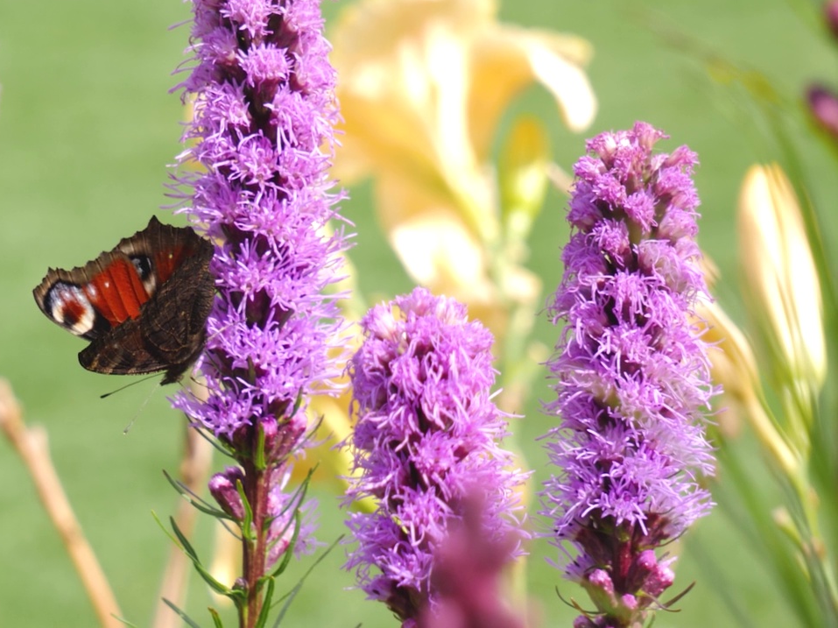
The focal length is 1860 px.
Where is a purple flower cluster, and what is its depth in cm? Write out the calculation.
Position in the image: (628, 375)
Edges: (621, 624), (637, 122)
Apparent span = √((637 - 621)² + (624 - 122)²) = 502 px
Actual span ≈ 9.2 cm
Depth = focal length × actual span / apparent span = 1860 × 9.2 / 502 = 34.1 cm
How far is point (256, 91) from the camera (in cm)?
36.6
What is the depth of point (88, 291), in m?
0.439
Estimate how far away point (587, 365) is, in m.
0.340
